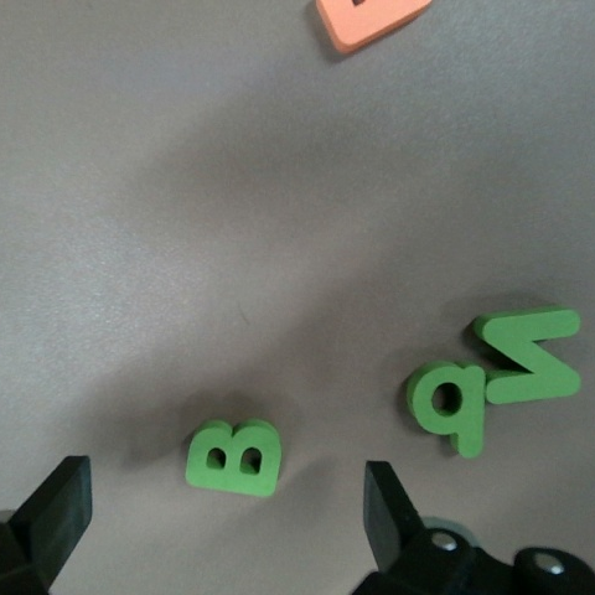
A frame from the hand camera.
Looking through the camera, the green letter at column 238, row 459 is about 0.163m away.
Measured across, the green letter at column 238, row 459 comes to 0.031m.
